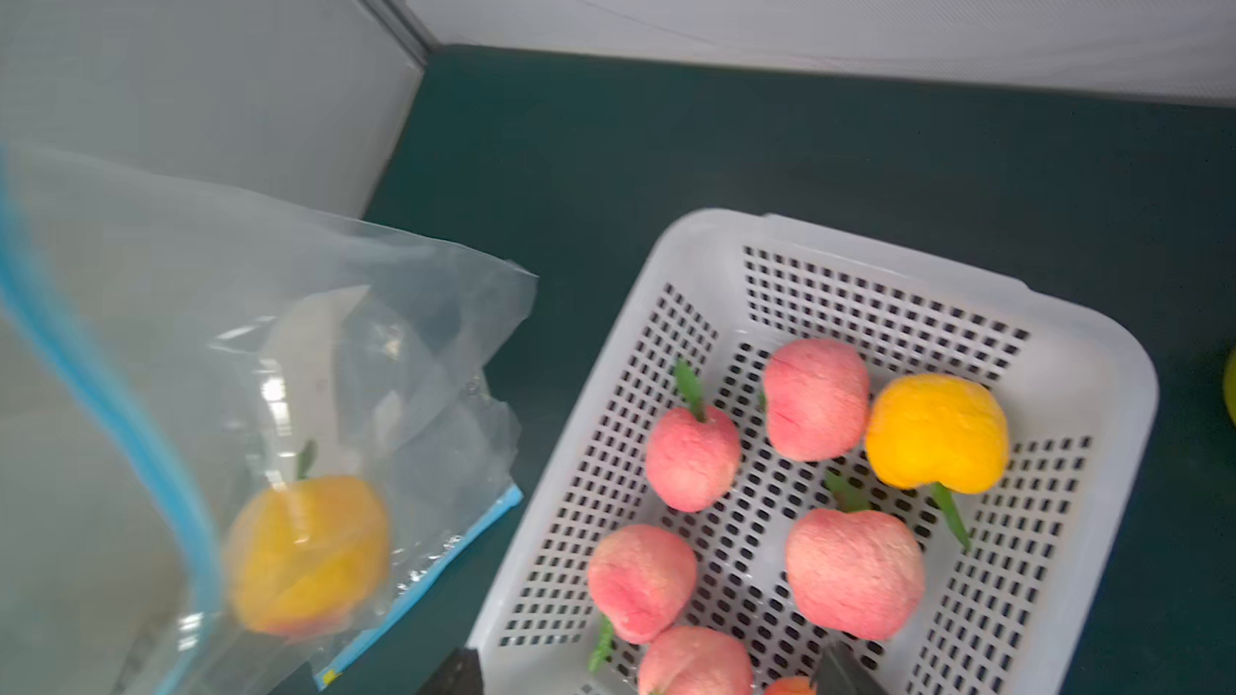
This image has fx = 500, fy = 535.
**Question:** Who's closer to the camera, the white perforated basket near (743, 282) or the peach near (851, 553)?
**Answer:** the peach

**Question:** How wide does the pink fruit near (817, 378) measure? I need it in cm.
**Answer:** 6.1 centimeters

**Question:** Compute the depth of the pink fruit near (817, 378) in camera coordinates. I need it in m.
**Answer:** 0.300 meters

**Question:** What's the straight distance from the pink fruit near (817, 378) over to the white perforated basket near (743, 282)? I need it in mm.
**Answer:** 86 millimeters

